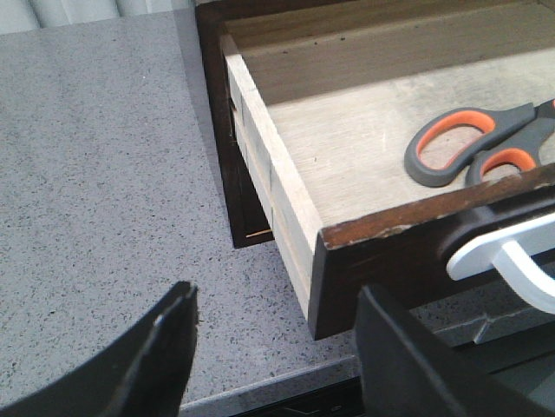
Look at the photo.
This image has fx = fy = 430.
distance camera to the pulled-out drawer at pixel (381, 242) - 149 millimetres.
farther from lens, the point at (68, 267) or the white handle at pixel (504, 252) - The point at (68, 267).
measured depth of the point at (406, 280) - 176 millimetres.
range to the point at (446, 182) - 256 millimetres.
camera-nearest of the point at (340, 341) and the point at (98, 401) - The point at (98, 401).
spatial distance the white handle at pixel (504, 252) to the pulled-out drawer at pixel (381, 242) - 55 millimetres.
